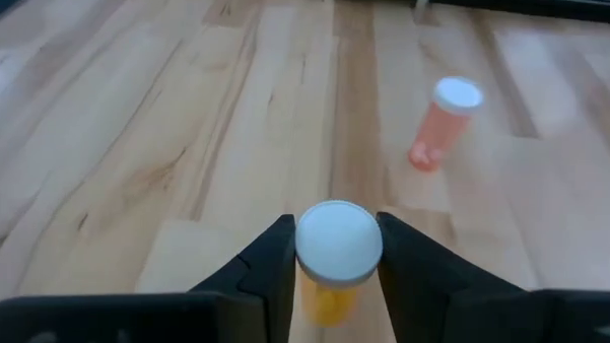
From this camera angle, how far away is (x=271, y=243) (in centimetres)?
8.2

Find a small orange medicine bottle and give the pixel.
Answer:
(326,298)

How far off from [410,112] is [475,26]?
0.180m

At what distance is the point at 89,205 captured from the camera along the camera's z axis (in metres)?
0.195

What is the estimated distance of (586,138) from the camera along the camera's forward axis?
26.5 centimetres

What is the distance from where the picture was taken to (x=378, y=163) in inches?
9.13

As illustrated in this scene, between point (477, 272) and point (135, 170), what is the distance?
208 mm

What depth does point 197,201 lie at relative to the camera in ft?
0.665

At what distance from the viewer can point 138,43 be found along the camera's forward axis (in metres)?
0.299

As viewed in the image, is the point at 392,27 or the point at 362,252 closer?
the point at 362,252

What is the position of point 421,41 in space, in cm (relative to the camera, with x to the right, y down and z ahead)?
(12.0, -13.4, 33.7)

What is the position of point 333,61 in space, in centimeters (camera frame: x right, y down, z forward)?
(2.6, -10.2, 30.4)

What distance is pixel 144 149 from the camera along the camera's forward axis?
224 mm

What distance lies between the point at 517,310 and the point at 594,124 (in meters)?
0.325

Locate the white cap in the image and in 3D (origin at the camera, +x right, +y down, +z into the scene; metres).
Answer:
(337, 239), at (0.009, 0.020, 0.095)

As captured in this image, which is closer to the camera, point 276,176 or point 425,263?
point 425,263

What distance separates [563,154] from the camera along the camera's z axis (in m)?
0.251

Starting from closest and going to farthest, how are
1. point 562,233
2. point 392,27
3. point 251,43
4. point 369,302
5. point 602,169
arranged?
1. point 369,302
2. point 562,233
3. point 602,169
4. point 251,43
5. point 392,27
